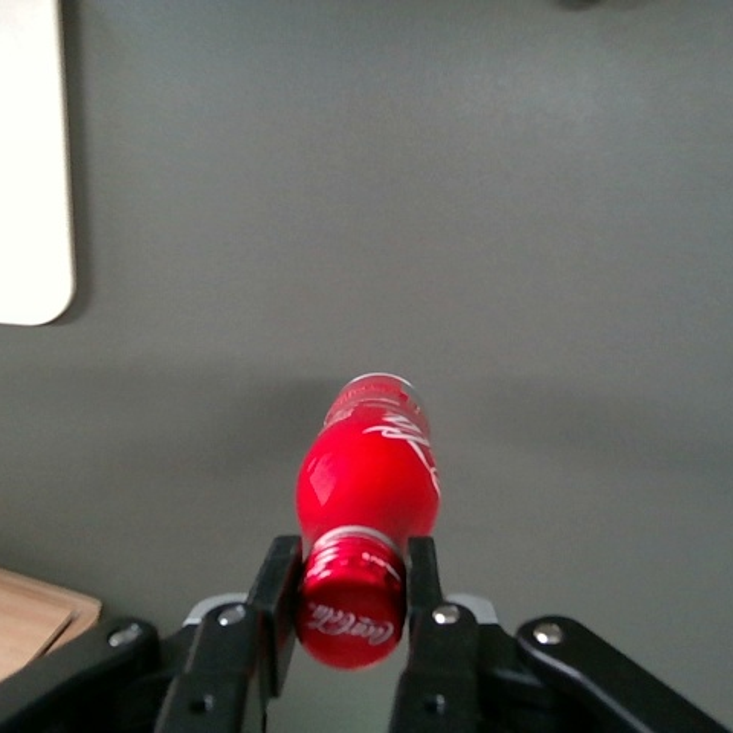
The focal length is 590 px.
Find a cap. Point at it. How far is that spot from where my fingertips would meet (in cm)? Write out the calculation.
Where the fingertips would meet: pixel (345, 569), depth ≈ 15.5 cm
Cap: pixel (350, 619), depth ≈ 13.3 cm
Ahead = object depth - fingertip depth = 13.3 - 15.5 = -2.2 cm
Right of the fingertips ≈ 0.2 cm
Down from the fingertips ≈ 0.4 cm
Total distance = sqrt(ahead^2 + right^2 + down^2) = sqrt((-2.2)^2 + 0.2^2 + 0.4^2) = 2.2 cm
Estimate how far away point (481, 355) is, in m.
0.438
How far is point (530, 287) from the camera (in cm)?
42.5
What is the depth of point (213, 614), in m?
0.110
